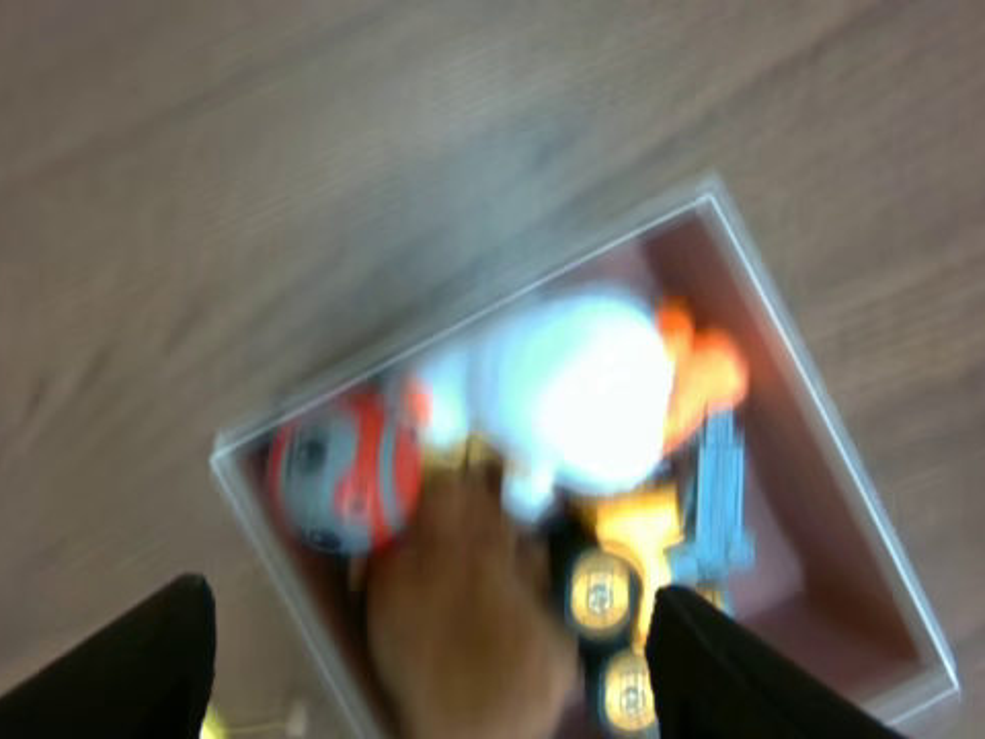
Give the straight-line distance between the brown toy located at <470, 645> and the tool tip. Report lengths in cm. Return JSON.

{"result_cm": 16.4}

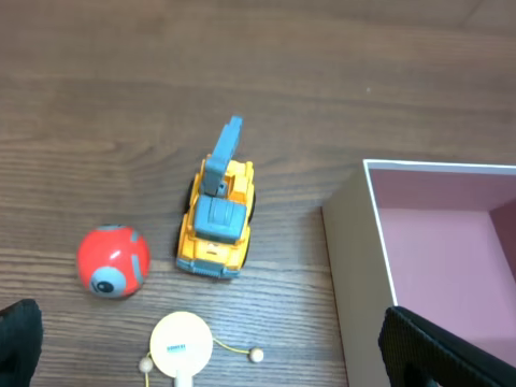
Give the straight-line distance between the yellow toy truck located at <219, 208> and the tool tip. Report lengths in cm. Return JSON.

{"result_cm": 17.7}

